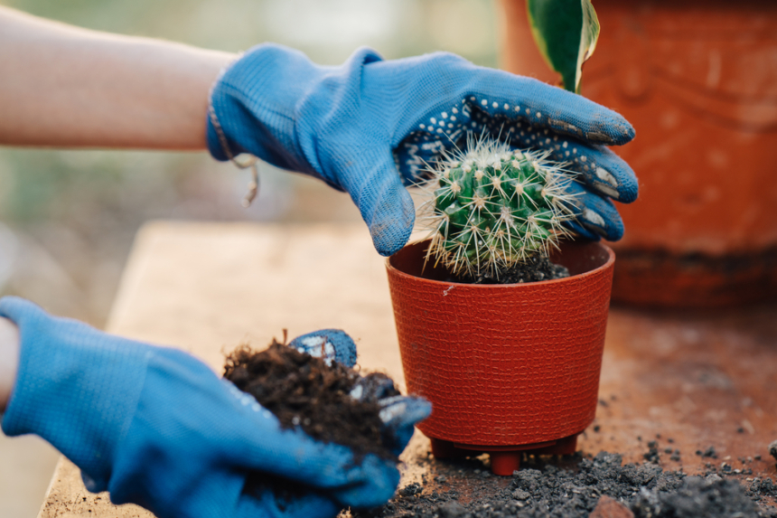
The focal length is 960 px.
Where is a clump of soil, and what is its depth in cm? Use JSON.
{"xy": [311, 395], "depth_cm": 39.0}
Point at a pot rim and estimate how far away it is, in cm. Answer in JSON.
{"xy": [507, 286], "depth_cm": 42.6}
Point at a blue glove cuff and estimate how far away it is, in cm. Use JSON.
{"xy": [261, 107], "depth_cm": 50.7}
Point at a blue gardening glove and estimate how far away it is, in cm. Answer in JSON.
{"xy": [407, 127], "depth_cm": 48.6}
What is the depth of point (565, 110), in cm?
44.4
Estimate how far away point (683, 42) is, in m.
0.620
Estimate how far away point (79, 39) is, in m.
0.562
